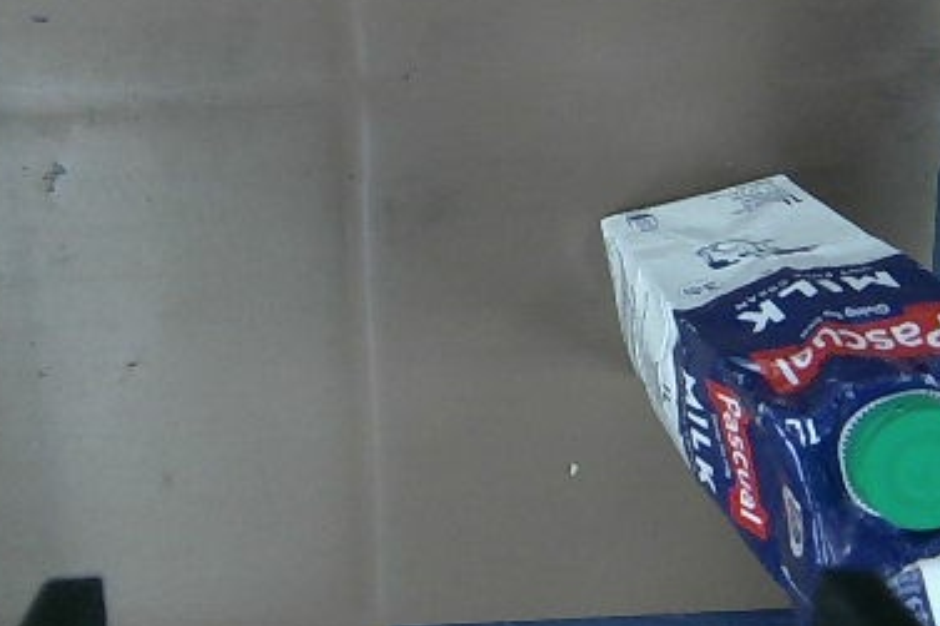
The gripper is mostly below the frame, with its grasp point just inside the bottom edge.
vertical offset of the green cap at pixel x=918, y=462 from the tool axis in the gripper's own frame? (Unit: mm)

22 millimetres down.

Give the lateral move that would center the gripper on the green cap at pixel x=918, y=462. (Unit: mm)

119 millimetres to the right.

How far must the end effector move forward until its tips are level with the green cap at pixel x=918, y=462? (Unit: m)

0.114 metres.

